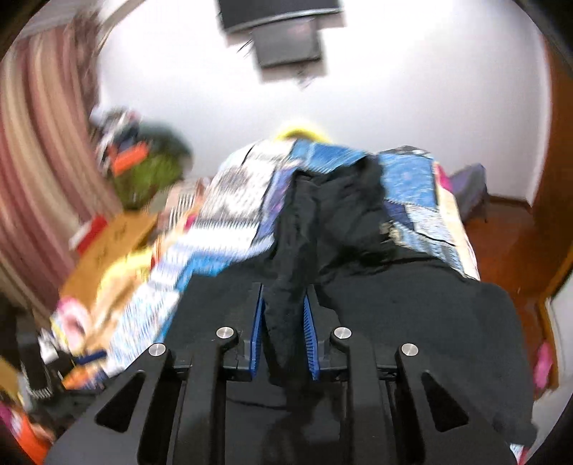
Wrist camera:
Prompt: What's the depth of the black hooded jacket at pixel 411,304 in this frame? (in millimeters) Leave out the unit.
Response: 226

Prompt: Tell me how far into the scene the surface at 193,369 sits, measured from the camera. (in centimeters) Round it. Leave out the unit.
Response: 6

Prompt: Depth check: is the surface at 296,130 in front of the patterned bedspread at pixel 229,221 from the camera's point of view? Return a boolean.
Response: false

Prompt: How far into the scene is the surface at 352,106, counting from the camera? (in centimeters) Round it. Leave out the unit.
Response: 112

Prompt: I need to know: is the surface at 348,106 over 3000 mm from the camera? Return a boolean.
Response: false

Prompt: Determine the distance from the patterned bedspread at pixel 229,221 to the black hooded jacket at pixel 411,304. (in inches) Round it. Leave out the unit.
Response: 18

